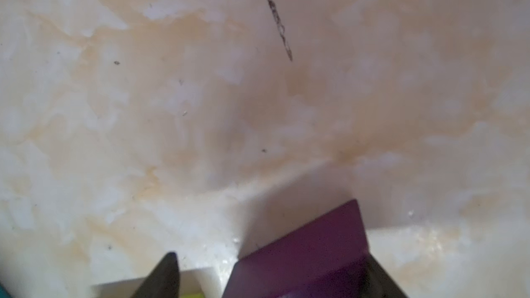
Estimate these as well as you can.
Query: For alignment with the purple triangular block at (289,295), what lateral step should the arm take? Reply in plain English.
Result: Estimate: 0.009 m right.
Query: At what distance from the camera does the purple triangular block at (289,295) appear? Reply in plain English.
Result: It's about 0.086 m away.
